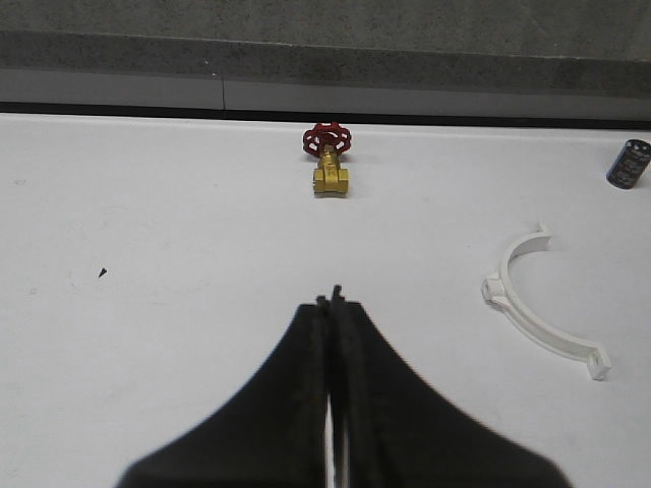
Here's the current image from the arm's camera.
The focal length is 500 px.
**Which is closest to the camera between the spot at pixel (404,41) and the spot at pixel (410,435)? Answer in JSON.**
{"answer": "spot at pixel (410,435)"}

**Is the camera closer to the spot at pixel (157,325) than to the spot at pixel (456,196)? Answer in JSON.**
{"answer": true}

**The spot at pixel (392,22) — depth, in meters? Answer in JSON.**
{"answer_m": 0.586}

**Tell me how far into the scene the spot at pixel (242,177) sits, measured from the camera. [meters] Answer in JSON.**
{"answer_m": 0.518}

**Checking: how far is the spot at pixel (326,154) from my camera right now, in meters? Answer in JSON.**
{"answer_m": 0.516}

